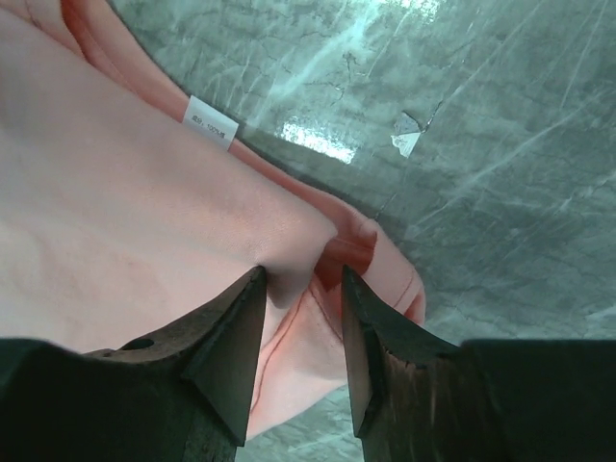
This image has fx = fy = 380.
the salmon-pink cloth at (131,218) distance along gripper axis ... 1 in
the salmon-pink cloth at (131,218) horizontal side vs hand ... Left
